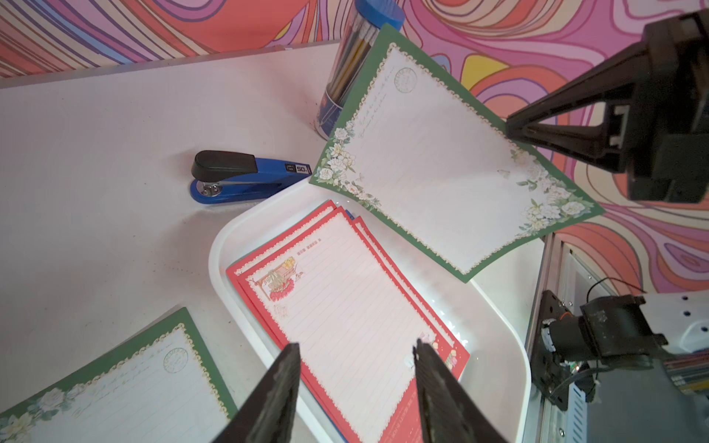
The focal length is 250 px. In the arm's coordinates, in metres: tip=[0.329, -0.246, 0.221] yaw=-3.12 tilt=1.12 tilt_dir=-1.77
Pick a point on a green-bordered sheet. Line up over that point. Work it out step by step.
Green-bordered sheet: pixel (441, 161)
Spot straight below the gripper: (270, 383)
Gap right in the image: about 0.105 m
Gap up in the image: about 0.171 m
Image right, in the arm's axes = (cos(yaw), sin(yaw)) = (cos(-3.12), sin(-3.12)) = (-1.000, -0.022)
Image up, in the arm's axes = (-sin(yaw), cos(yaw)) = (0.022, -1.000)
Move = gap right * image right + gap up * image up = 0.105 * (-1.000, -0.022) + 0.171 * (0.022, -1.000) = (-0.101, -0.173) m
Target = tip + move = (0.329, -0.246) + (-0.101, -0.173) = (0.228, -0.419) m
Distance to move = sqrt((-0.101)^2 + (-0.173)^2) = 0.200 m
Lined up to begin with (within 0.02 m)? 0.200 >= 0.02, so no
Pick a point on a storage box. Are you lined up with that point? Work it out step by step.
Storage box: pixel (495, 325)
Spot straight below the gripper: (270, 383)
Gap right in the image: about 0.274 m
Gap up in the image: about 0.065 m
Image right, in the arm's axes = (cos(yaw), sin(yaw)) = (cos(-3.12), sin(-3.12)) = (-1.000, -0.022)
Image up, in the arm's axes = (-sin(yaw), cos(yaw)) = (0.022, -1.000)
Move = gap right * image right + gap up * image up = 0.274 * (-1.000, -0.022) + 0.065 * (0.022, -1.000) = (-0.273, -0.071) m
Target = tip + move = (0.329, -0.246) + (-0.273, -0.071) = (0.056, -0.317) m
Distance to move = sqrt((-0.273)^2 + (-0.071)^2) = 0.282 m
Lined up (within 0.02 m)? 0.282 >= 0.02, so no
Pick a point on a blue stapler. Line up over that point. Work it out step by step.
Blue stapler: pixel (238, 177)
Spot straight below the gripper: (270, 383)
Gap right in the image: about -0.082 m
Gap up in the image: about 0.196 m
Image right, in the arm's axes = (cos(yaw), sin(yaw)) = (cos(-3.12), sin(-3.12)) = (-1.000, -0.022)
Image up, in the arm's axes = (-sin(yaw), cos(yaw)) = (0.022, -1.000)
Move = gap right * image right + gap up * image up = -0.082 * (-1.000, -0.022) + 0.196 * (0.022, -1.000) = (0.086, -0.194) m
Target = tip + move = (0.329, -0.246) + (0.086, -0.194) = (0.415, -0.440) m
Distance to move = sqrt(0.086^2 + (-0.194)^2) = 0.212 m
Lined up to begin with (within 0.02 m)? 0.212 >= 0.02, so no
